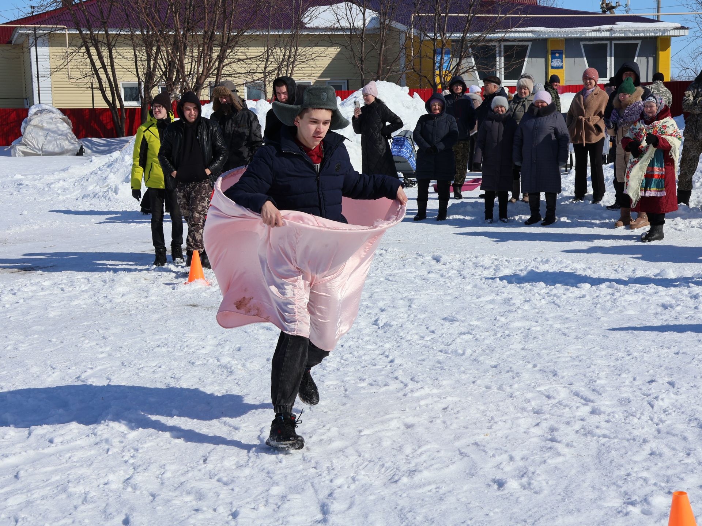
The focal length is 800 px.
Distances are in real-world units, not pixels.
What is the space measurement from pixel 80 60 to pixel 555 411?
32291 millimetres

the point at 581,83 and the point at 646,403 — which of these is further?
the point at 581,83

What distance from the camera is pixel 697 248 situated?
9250 millimetres

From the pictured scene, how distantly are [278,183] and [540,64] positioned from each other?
3139cm

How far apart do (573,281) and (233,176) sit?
4246 mm

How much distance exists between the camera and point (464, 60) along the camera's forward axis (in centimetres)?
3222

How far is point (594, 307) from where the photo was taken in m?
6.68

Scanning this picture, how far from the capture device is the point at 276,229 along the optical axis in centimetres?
382

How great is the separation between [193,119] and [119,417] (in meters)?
4.52

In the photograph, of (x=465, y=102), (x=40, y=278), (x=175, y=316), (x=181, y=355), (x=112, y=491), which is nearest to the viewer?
(x=112, y=491)

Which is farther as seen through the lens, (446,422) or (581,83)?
(581,83)

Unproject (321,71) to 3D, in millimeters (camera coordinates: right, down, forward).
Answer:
(-1277, -8338, 34875)

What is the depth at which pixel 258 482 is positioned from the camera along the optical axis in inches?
139

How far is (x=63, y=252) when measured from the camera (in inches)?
413

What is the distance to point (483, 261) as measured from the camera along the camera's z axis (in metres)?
8.70

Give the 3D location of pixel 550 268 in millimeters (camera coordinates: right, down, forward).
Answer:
(2019, 57, 8133)

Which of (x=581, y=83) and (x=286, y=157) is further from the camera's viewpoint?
(x=581, y=83)

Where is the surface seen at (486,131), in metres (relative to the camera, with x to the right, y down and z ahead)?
(1.98, -1.92, 11.70)

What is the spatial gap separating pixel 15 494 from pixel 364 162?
345 inches

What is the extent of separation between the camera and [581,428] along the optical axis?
158 inches

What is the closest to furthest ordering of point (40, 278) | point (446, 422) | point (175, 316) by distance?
point (446, 422)
point (175, 316)
point (40, 278)

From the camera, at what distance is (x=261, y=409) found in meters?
4.54

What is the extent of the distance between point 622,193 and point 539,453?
8.02 meters
